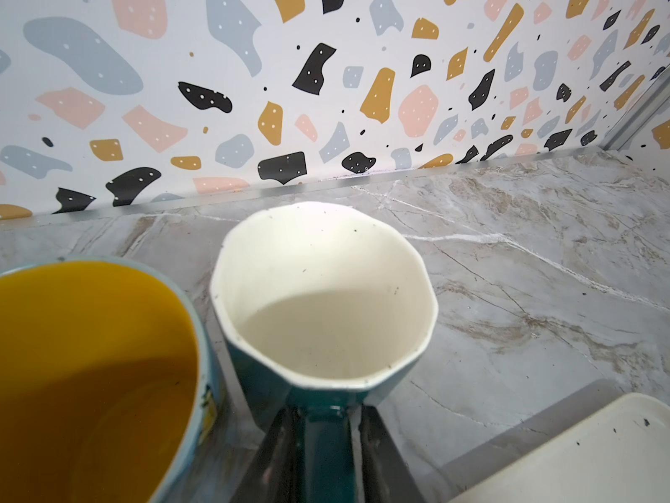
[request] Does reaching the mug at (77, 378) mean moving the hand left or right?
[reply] left
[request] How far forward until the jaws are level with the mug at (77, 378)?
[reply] about 31 mm
